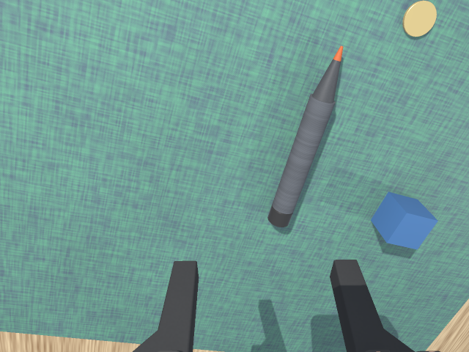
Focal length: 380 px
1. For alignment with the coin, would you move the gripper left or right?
right
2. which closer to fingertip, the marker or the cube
marker
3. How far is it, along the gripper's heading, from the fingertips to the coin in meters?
0.133
